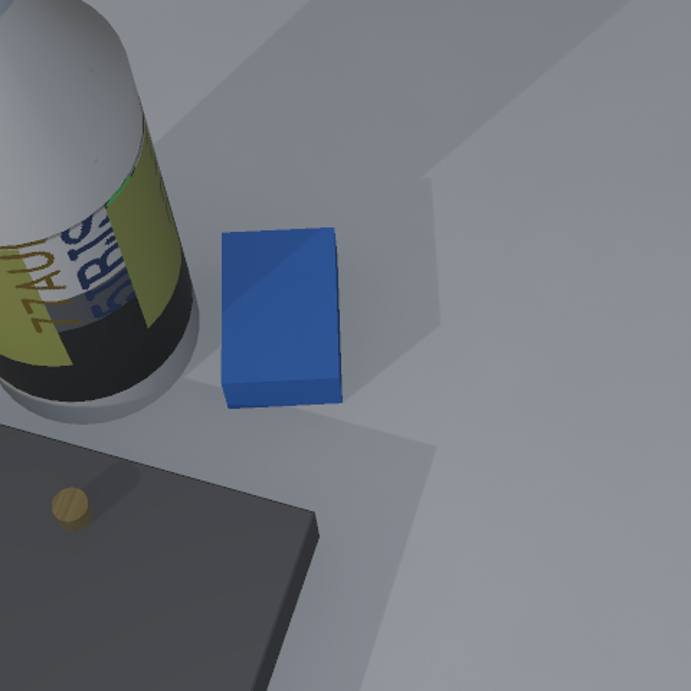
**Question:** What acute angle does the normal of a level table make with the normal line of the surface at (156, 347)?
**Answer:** 90 degrees.

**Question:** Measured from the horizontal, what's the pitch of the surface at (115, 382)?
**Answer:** 90 degrees.

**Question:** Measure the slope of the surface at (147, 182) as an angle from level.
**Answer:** 90 degrees.

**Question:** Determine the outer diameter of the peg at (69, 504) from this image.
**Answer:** 9 mm.

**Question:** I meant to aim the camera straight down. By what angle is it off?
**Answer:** 27 degrees.

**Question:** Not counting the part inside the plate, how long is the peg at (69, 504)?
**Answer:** 7 mm.

